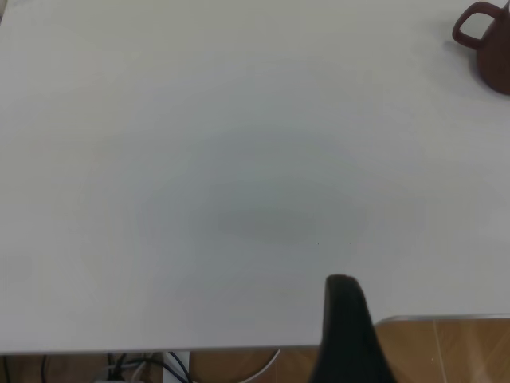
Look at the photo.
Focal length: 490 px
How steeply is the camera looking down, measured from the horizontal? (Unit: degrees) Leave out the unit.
64
